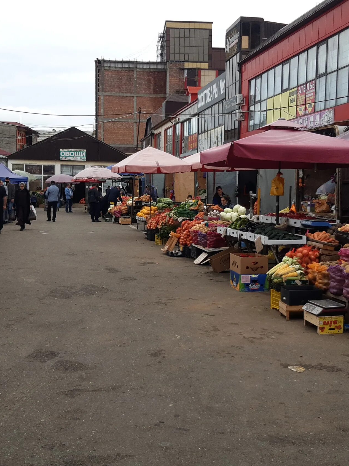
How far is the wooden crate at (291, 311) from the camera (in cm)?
785.9
